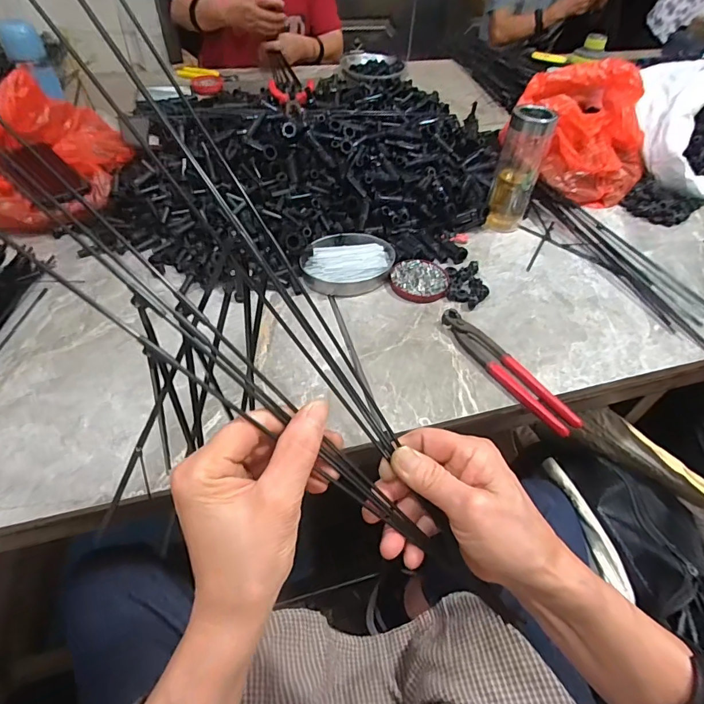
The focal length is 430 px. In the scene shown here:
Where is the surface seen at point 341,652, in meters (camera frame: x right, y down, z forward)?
(-0.014, 0.392, 0.565)

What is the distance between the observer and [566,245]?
2.290 ft

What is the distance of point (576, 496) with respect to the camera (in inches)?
23.61

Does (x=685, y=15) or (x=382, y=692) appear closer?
(x=382, y=692)

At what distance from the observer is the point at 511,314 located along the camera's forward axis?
1.910ft

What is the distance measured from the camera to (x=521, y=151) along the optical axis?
0.646 meters

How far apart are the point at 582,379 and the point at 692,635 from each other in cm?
30.3

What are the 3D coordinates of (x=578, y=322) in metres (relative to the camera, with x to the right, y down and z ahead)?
(0.301, -0.039, 0.576)

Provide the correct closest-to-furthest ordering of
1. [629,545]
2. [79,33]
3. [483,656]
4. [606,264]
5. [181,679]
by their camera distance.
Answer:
[181,679]
[483,656]
[629,545]
[606,264]
[79,33]

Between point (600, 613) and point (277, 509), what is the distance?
0.203m

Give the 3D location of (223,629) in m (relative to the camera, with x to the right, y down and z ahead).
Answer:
(-0.063, 0.137, 0.214)

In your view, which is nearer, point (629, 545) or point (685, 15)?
point (629, 545)

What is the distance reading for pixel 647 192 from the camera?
774 mm

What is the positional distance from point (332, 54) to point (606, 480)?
4.422ft

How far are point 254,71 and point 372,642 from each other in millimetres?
1281

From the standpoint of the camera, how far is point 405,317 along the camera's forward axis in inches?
22.60

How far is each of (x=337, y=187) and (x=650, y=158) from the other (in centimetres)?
59.7

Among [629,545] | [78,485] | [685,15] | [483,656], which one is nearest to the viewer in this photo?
[78,485]

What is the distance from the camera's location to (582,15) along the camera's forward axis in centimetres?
151.2

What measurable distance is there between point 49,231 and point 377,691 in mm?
770

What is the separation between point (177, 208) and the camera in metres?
0.655

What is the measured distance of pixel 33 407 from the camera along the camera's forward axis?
0.452 m
